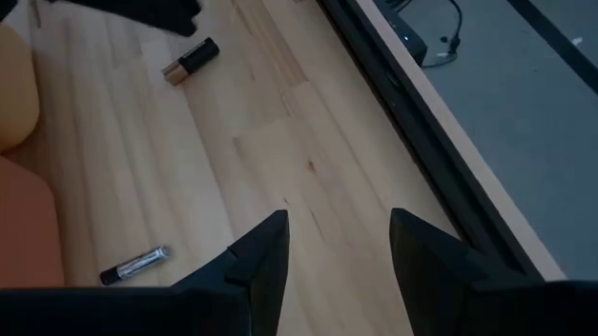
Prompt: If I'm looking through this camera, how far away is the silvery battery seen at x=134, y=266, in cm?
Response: 20.0 centimeters

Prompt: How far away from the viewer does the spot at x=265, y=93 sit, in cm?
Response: 24.1 centimeters

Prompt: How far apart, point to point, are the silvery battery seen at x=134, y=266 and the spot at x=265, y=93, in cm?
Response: 15.2 centimeters

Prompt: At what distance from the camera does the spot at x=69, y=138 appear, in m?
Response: 0.250 meters

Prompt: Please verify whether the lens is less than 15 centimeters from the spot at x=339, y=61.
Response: no

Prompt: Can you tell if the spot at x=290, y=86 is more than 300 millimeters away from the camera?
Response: no

